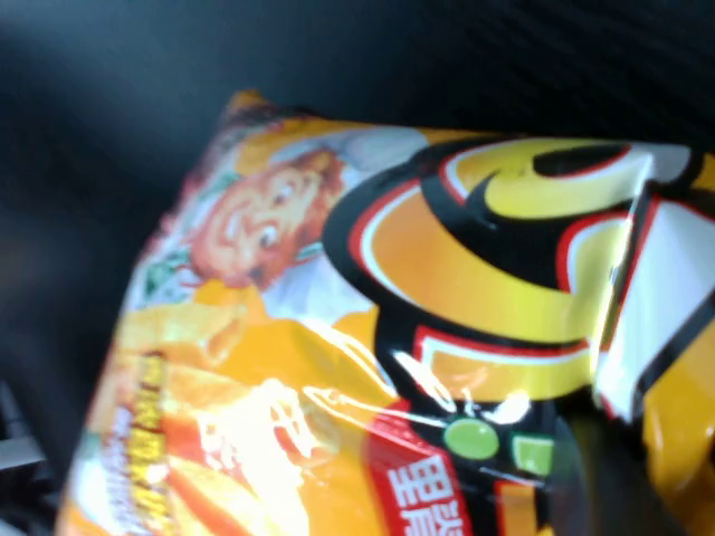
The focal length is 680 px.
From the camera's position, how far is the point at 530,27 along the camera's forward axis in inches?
7.98

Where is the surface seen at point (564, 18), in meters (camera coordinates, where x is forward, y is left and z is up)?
(0.197, -0.060, 0.076)

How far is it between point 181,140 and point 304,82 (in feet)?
0.228

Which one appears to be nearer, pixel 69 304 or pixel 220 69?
pixel 220 69

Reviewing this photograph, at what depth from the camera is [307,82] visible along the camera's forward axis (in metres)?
0.251

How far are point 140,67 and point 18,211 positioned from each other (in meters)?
0.121

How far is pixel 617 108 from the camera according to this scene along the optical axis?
18.8cm

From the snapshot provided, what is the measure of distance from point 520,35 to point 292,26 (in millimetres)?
91

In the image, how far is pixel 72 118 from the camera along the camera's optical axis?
13.29 inches

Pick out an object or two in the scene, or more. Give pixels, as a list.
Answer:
- bag (335, 312)

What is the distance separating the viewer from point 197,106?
285mm

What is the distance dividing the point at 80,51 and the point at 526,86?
231mm

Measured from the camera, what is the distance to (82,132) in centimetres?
33.3

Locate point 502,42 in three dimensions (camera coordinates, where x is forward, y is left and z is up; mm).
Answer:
(208, -45, 73)

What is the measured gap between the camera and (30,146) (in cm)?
36.0

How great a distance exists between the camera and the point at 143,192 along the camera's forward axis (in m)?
0.307

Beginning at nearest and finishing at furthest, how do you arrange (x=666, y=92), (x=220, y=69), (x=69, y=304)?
(x=666, y=92) → (x=220, y=69) → (x=69, y=304)

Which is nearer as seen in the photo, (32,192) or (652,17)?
(652,17)
